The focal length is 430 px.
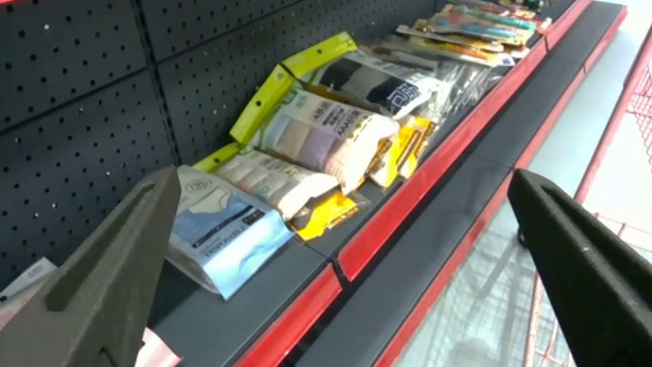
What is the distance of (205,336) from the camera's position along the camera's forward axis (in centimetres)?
45.6

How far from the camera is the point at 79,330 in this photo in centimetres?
8.4

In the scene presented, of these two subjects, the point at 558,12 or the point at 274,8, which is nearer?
the point at 274,8

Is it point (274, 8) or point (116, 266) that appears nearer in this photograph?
point (116, 266)

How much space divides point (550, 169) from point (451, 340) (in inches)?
33.12

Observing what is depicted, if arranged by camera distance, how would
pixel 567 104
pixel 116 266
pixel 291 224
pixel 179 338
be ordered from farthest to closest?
pixel 567 104
pixel 291 224
pixel 179 338
pixel 116 266

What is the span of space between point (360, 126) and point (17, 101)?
1.370 feet

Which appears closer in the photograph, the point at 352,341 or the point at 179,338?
the point at 179,338

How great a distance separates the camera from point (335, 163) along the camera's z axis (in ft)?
2.004

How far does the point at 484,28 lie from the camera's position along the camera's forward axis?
1022mm

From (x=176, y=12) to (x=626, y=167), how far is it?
1635mm

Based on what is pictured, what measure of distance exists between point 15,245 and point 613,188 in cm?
168.0

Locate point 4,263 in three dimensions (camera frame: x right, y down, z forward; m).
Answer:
(-0.397, 0.099, 0.516)

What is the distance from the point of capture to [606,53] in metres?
2.213

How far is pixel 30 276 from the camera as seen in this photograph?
53.6 cm

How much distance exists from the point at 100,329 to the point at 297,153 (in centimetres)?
56.2

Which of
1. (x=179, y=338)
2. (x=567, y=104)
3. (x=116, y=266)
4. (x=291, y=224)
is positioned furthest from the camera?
(x=567, y=104)

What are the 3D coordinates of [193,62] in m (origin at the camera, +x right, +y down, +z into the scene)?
(-0.194, -0.176, 0.634)

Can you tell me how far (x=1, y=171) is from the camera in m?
0.482

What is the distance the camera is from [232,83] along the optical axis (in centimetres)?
70.7

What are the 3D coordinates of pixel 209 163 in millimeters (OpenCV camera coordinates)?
(-187, -31, 689)

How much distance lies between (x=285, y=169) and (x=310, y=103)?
13.2cm

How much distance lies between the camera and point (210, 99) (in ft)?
2.258
